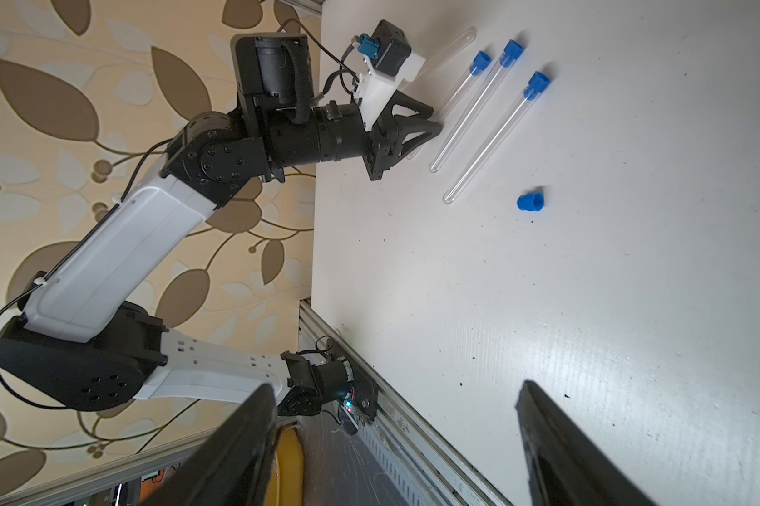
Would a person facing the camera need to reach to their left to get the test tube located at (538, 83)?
Yes

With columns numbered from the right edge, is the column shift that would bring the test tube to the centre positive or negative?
Positive

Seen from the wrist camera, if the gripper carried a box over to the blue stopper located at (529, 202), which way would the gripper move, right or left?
Right

